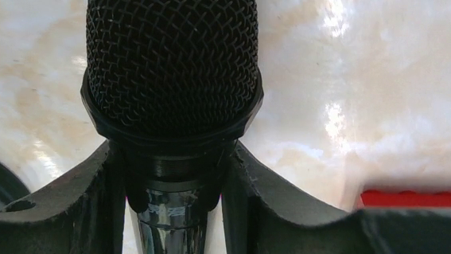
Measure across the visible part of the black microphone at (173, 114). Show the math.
Physical size: about 4.2 cm
Edges: (92, 120), (259, 108)
Size in the image = sqrt((259 - 92)^2 + (120 - 108)^2) = 167 px
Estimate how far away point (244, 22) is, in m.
0.077
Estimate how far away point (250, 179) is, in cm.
9.1
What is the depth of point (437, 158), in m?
0.150
